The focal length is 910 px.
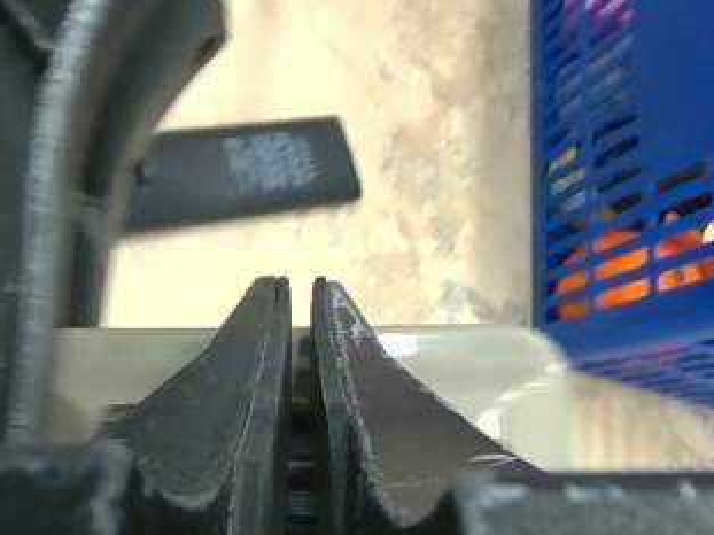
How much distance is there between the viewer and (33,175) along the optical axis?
5.15 inches

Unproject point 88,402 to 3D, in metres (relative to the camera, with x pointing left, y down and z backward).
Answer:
(0.042, 0.021, -0.142)

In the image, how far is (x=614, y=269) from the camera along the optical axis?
0.45m

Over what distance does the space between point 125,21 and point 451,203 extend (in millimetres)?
372

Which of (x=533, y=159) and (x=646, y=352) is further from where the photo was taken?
(x=533, y=159)

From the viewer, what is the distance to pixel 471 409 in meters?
0.14

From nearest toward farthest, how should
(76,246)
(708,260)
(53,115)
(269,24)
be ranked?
(53,115), (76,246), (708,260), (269,24)

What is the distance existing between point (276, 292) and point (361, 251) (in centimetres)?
32.6

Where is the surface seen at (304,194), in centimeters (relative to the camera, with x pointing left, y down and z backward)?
(2.6, -3.6, -43.8)

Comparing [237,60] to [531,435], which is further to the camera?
[237,60]

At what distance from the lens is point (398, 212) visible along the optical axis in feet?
1.58

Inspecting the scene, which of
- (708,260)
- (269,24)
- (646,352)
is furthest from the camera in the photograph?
(269,24)

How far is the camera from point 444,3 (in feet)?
1.80

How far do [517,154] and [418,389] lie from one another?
0.46 metres

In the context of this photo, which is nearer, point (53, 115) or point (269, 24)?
point (53, 115)

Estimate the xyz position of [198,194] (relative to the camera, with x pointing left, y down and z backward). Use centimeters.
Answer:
(7.2, -3.4, -40.7)

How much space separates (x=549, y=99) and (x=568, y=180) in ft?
0.20

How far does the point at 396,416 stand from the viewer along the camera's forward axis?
0.09 meters

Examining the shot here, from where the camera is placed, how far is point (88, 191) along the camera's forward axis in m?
0.17

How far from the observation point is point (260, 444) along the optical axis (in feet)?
0.27

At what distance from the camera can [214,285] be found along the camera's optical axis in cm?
41.6

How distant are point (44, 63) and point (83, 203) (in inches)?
1.51

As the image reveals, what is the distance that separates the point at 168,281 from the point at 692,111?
25.2 centimetres
